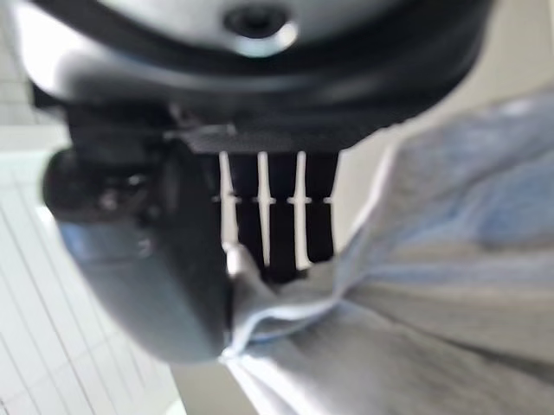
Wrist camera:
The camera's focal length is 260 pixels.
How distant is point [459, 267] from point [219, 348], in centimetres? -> 9.9 cm
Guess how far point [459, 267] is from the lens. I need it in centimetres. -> 10.8 cm
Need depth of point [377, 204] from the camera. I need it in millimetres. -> 122 mm
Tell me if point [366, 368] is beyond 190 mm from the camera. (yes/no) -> no
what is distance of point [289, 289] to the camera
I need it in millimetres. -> 94 mm
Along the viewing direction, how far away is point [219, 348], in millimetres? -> 84 mm
